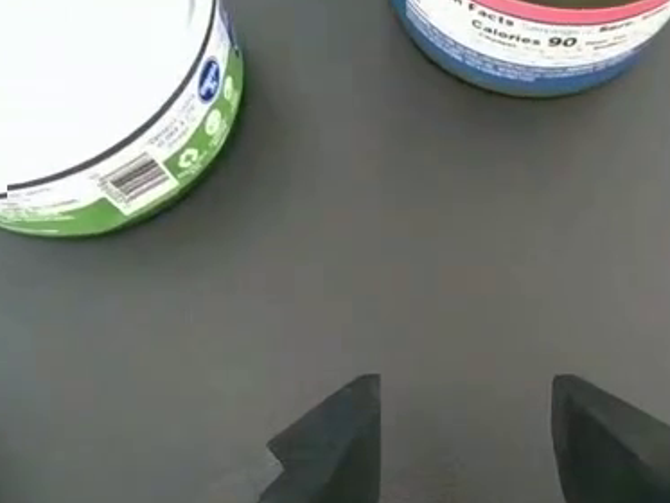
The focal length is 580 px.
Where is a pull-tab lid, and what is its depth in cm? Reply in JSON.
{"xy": [4, 74], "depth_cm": 11.8}
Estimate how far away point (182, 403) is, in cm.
13.6
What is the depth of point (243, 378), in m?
0.138
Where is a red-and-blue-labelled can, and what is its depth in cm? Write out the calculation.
Pixel: (527, 49)
Edges: (412, 37), (652, 37)
Apparent span = 652 − 412 = 240 px
Real span ≈ 6.0 cm
Depth = focal length × real span ÷ apparent span = 580 × 6.0 ÷ 240 = 14.5 cm
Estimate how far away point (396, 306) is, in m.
0.143
